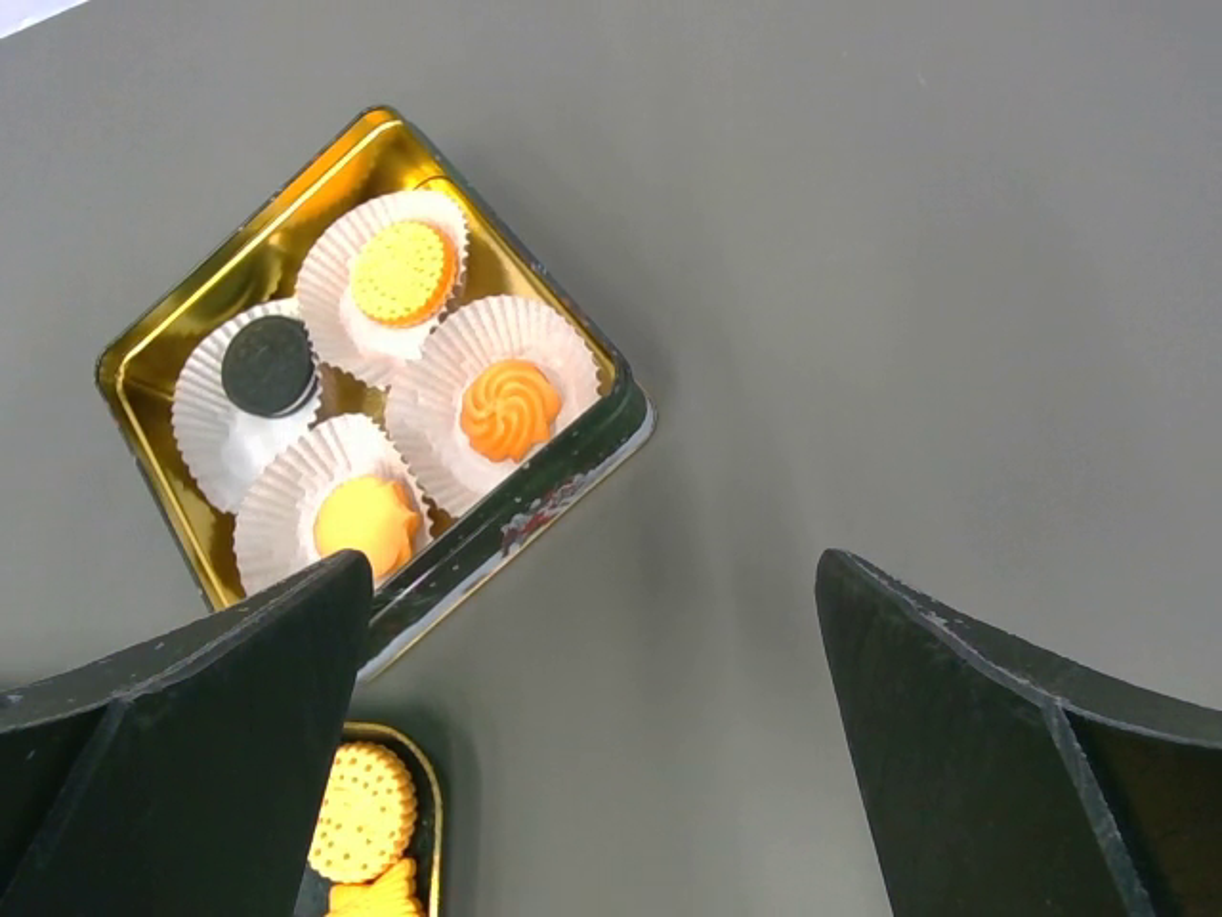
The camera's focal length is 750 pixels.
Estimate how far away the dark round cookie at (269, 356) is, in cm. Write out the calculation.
True size ≈ 4.5 cm
Edge pixels: (269, 316), (269, 417)
Size in pixels = 417 - 316 = 101 px
Depth = focal length × true size / size in pixels = 750 × 4.5 / 101 = 33.4 cm
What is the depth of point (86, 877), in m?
0.069
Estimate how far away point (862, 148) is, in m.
0.300
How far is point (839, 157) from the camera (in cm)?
30.2
